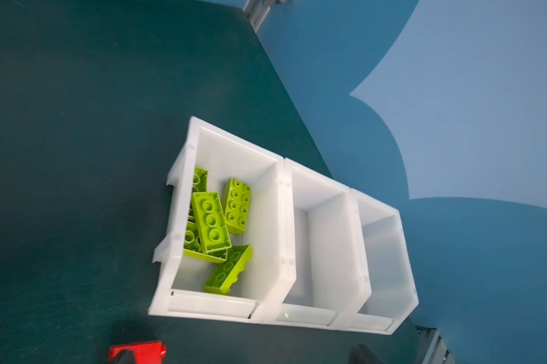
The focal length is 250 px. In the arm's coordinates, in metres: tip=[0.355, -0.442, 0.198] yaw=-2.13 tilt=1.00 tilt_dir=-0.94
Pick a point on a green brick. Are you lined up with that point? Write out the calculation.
Green brick: at (238, 190)
Spot straight below the gripper: (146, 344)
Error right in the image ≈ 0.092 m
Error up in the image ≈ 0.162 m
Image right, in the arm's axes = (cos(yaw), sin(yaw)) = (cos(-2.13), sin(-2.13)) = (-0.531, -0.848)
Image up, in the arm's axes = (-sin(yaw), cos(yaw)) = (0.848, -0.531)
Move = error right × image right + error up × image up = 0.092 × (-0.531, -0.848) + 0.162 × (0.848, -0.531) = (0.089, -0.164) m
Goal = tip + move = (0.355, -0.442) + (0.089, -0.164) = (0.444, -0.606) m
Length of the move = √(0.089² + (-0.164)²) = 0.187 m
Lined up (within 0.02 m)? 0.187 ≥ 0.02, so no
